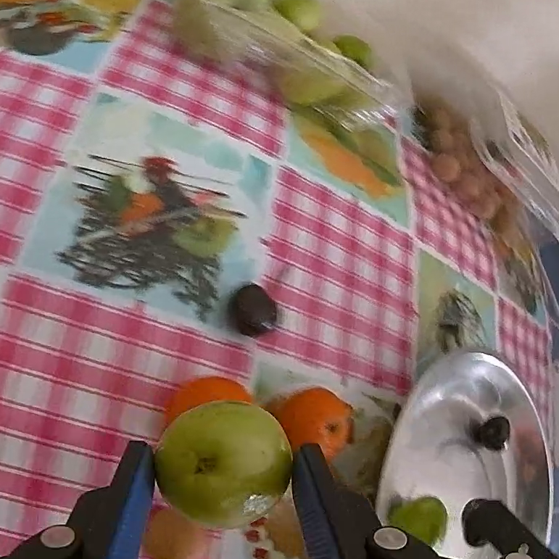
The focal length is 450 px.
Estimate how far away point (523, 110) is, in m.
0.349
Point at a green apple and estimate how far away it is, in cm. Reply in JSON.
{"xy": [224, 454], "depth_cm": 10.9}
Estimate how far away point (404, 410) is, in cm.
22.4
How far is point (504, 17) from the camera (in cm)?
28.2
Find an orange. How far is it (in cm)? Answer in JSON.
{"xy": [312, 415], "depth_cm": 20.5}
